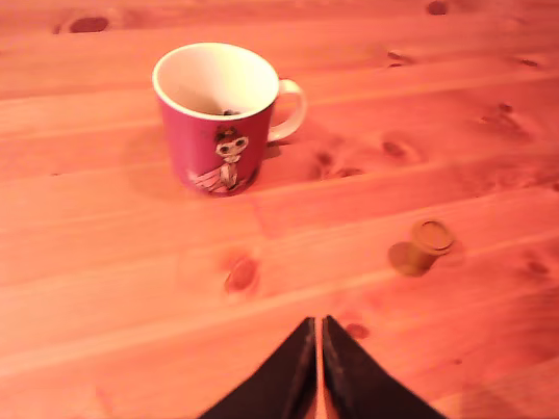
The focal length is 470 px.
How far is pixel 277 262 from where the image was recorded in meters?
0.331

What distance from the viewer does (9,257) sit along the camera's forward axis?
31.0cm

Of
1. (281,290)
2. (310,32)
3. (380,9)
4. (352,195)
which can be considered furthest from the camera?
(380,9)

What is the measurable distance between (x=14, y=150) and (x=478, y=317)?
14.28 inches

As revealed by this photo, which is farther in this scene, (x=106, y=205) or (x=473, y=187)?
(x=473, y=187)

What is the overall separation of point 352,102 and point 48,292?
1.015ft

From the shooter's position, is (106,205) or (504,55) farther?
(504,55)

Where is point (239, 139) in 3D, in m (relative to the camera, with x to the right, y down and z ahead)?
(-0.026, -0.047, 0.317)

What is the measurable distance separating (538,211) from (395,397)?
1.214ft

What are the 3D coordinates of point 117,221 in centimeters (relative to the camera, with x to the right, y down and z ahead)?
(-11.4, 0.9, 33.7)

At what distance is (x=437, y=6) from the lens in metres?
0.600

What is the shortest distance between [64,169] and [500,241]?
34.1cm

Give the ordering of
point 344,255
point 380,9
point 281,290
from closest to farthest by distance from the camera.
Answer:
point 281,290
point 344,255
point 380,9

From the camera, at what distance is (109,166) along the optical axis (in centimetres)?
36.9

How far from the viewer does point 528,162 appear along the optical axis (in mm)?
431

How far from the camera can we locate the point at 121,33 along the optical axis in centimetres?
48.1

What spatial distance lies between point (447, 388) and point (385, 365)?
40 mm

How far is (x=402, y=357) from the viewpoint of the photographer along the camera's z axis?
0.971 feet

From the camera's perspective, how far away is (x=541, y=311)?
12.97 inches

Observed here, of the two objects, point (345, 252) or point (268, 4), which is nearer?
point (345, 252)

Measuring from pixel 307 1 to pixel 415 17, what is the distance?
133 mm

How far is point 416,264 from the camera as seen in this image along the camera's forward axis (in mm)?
337

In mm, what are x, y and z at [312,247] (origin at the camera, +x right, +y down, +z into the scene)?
(24, 28, 342)
